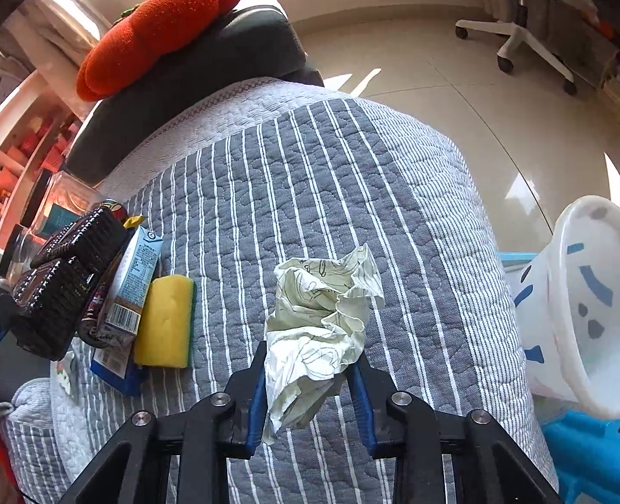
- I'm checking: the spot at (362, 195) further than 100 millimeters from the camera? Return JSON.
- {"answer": true}
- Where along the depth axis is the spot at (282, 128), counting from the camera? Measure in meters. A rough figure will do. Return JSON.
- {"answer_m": 0.29}
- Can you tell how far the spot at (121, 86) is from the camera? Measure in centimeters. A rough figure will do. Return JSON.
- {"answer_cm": 31}
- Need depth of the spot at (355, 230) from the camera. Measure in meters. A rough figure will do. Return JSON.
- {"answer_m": 0.22}
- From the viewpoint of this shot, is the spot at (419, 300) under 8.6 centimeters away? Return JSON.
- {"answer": false}
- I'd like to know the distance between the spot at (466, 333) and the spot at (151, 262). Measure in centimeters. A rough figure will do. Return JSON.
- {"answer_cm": 29}
